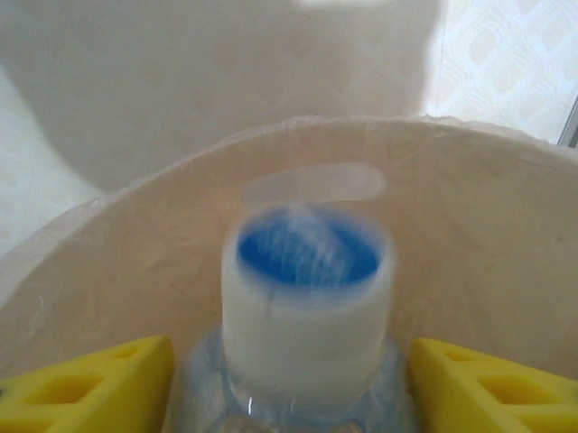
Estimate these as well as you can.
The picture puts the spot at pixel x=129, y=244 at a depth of 18cm.
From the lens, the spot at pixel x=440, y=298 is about 23cm away.
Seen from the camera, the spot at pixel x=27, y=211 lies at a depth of 40cm.
